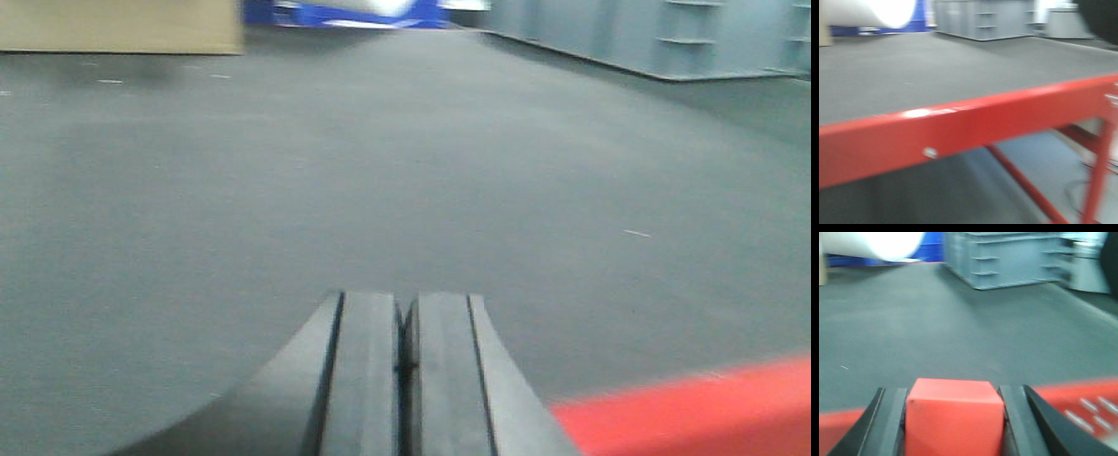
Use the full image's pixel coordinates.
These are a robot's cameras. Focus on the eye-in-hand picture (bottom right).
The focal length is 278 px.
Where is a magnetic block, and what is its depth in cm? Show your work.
Location: (954, 420)
Edge pixels: (904, 426), (1004, 426)
Apparent span = 1004 - 904 = 100 px
Real span ≈ 3.2 cm
Depth = focal length × real span / apparent span = 278 × 3.2 / 100 = 8.9 cm
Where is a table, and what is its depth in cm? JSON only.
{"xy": [938, 334], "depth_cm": 84.8}
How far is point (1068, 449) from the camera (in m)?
0.068
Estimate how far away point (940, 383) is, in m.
0.108
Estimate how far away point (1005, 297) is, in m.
1.122
